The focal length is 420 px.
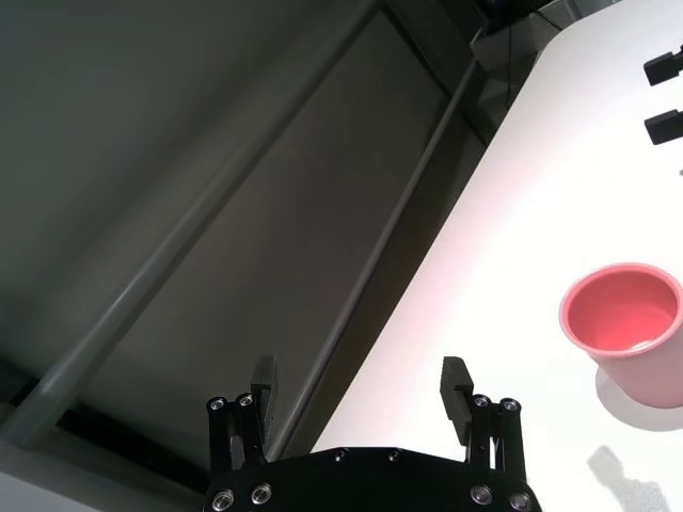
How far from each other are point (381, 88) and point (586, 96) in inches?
31.18

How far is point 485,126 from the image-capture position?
1.535 m

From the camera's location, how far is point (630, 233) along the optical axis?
0.377m

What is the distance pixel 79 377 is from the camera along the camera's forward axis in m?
0.528

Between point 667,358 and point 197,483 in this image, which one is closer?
point 667,358

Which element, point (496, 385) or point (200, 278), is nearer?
point (496, 385)

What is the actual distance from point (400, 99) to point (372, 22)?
0.801 ft

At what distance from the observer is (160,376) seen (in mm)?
793

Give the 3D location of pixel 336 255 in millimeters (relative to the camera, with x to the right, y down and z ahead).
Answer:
(-3, 0, 1086)

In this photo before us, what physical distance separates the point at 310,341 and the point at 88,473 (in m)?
0.547

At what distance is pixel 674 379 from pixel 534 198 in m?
0.289

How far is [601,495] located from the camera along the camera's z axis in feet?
0.870

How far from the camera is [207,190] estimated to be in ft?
2.222

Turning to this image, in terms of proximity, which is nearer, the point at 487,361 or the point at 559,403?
the point at 559,403

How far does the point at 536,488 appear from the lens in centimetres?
29.3

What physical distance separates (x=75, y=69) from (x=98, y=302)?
43.3cm

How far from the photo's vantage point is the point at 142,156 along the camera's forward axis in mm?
824

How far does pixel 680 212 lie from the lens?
356mm

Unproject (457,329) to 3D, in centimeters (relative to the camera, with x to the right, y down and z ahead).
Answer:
(12.7, 7.9, 44.6)

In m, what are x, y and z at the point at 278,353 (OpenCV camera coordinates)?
(-0.136, 0.223, 0.948)

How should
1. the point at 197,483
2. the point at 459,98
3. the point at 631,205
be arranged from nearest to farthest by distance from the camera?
the point at 631,205 < the point at 197,483 < the point at 459,98

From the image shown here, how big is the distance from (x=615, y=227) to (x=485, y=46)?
98.7 centimetres

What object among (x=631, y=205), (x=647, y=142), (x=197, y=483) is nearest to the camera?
(x=631, y=205)
